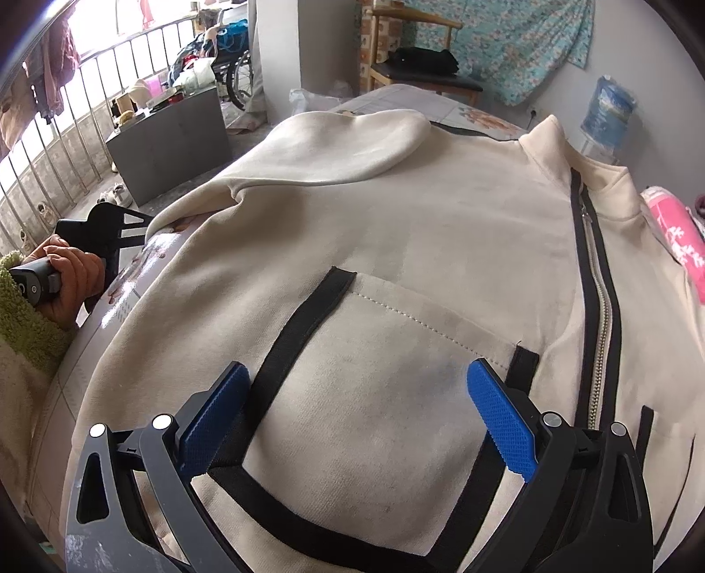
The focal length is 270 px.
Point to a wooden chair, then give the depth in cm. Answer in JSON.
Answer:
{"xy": [427, 79], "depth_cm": 77.4}

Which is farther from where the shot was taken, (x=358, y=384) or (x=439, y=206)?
(x=439, y=206)

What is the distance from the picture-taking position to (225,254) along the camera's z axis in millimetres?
135

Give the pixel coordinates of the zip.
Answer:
(602, 335)

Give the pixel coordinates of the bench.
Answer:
(88, 353)

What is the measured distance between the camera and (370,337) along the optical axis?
116mm

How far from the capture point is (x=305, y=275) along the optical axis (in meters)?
0.13

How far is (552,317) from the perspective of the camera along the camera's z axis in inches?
5.11

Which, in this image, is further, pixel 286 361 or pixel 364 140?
pixel 364 140

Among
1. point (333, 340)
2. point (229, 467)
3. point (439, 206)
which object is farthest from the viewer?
point (439, 206)

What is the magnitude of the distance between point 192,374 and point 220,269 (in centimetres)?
5.6

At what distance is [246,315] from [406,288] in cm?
7.8

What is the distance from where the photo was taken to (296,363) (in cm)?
10.8

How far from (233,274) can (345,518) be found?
0.12 metres

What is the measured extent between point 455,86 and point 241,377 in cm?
114.9

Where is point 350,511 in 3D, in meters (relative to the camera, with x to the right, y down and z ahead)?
(-0.003, 0.080, 0.075)

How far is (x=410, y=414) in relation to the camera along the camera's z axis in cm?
10.0

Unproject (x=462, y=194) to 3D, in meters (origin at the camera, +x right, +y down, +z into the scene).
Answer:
(0.077, -0.072, 0.185)

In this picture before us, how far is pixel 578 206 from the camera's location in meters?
0.20

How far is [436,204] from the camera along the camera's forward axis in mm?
172
